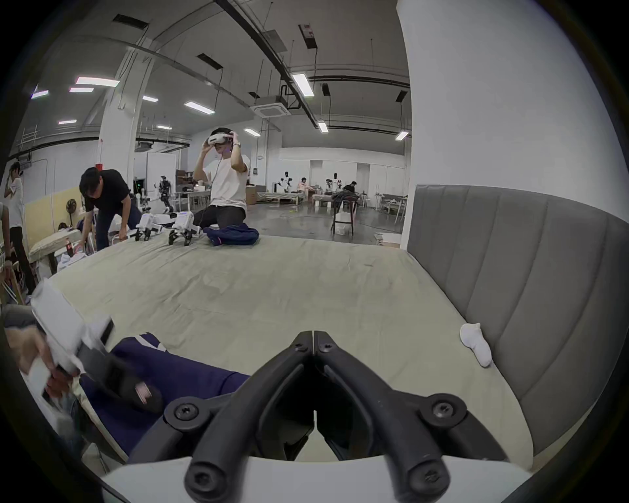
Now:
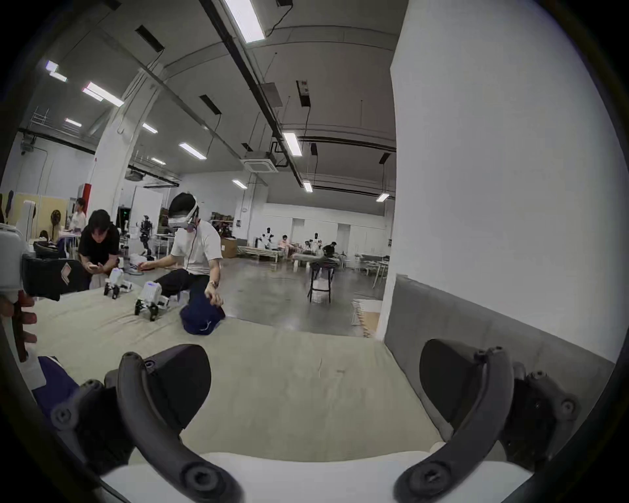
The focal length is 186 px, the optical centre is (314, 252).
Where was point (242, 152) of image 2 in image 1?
[250, 100]
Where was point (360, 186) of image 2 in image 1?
[378, 124]
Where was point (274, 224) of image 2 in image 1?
[291, 168]
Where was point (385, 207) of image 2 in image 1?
[404, 146]
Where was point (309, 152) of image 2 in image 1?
[321, 92]
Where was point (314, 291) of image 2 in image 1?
[337, 223]
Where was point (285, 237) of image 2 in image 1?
[304, 179]
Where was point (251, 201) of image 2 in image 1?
[266, 147]
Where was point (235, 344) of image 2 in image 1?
[267, 250]
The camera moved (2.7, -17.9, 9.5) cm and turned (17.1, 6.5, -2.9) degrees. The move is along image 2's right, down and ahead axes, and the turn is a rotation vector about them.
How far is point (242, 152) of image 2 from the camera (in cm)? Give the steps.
Same point in image 1: (250, 100)
Lens distortion: too large to triangulate
Estimated depth ≈ 823.3 cm
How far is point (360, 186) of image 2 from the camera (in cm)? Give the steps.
Same point in image 1: (378, 124)
Lens distortion: too large to triangulate
Estimated depth ≈ 972.2 cm
